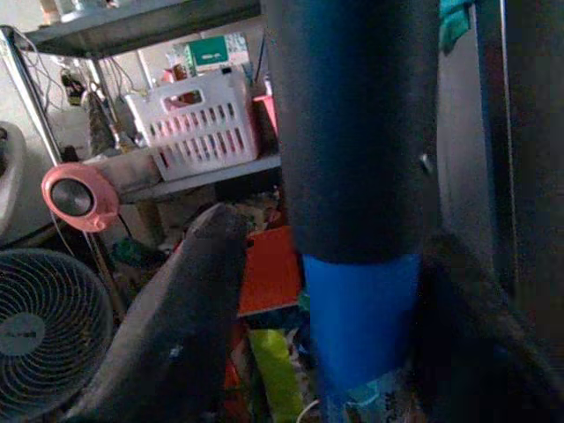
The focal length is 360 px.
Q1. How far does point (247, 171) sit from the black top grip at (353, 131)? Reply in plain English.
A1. Taking depth into account, the black top grip at (353, 131) and point (247, 171) are 743 mm apart.

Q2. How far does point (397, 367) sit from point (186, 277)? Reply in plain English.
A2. Taking depth into account, point (186, 277) and point (397, 367) are 46 mm apart.

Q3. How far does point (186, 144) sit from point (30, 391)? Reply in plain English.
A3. Taking depth into account, point (30, 391) and point (186, 144) are 526 mm apart.

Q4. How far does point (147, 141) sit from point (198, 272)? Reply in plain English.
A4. Taking depth into account, point (198, 272) and point (147, 141) are 777 mm apart.

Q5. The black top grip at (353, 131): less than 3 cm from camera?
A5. no

